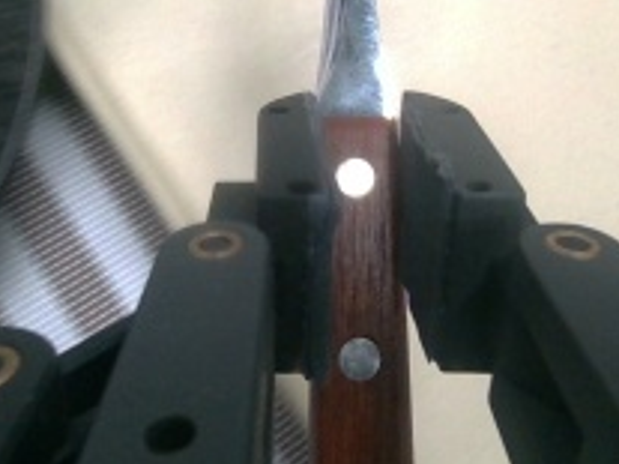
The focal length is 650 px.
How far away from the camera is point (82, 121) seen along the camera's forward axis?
0.519 ft

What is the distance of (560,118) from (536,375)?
0.130 m

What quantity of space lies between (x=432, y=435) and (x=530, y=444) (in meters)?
0.081

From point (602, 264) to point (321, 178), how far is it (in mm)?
37

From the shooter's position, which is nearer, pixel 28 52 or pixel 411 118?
pixel 411 118

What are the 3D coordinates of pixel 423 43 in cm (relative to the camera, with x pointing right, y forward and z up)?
(3.2, 18.0, 5.3)

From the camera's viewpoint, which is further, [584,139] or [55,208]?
[584,139]

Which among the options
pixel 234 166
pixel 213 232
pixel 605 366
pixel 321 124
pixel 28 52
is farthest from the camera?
pixel 234 166

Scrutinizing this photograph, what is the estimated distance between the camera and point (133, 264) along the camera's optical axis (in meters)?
0.153

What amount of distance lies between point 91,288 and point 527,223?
0.338 ft

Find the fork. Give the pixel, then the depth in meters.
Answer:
(351,288), 0.097 meters

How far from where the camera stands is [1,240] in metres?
0.147

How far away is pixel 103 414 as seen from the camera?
56 millimetres

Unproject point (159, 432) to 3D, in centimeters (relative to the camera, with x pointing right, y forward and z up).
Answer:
(-1.3, 5.6, -1.7)

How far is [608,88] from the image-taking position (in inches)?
7.57

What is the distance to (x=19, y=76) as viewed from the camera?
0.135 metres

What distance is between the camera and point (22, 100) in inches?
5.27

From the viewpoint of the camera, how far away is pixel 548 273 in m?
0.074
